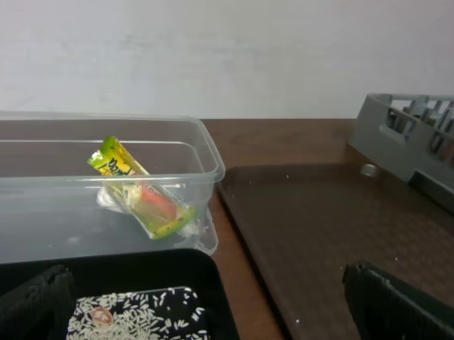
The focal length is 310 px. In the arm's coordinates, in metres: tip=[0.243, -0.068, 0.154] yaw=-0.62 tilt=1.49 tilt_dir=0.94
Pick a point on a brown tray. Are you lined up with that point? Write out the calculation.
Brown tray: pixel (322, 216)
Where the gripper would land if lowered straight down: below the image
Error right in the image ≈ 0.171 m
Error up in the image ≈ 0.245 m
Image right, in the arm's axes = (cos(yaw), sin(yaw)) = (cos(-0.62), sin(-0.62)) = (0.814, -0.581)
Image up, in the arm's axes = (-sin(yaw), cos(yaw)) = (0.581, 0.814)
Move = error right × image right + error up × image up = 0.171 × (0.814, -0.581) + 0.245 × (0.581, 0.814) = (0.282, 0.100) m
Target = tip + move = (0.243, -0.068) + (0.282, 0.100) = (0.525, 0.032) m
Distance to move = √(0.282² + 0.100²) = 0.299 m
Lined up (within 0.02 m)? 0.299 ≥ 0.02, so no
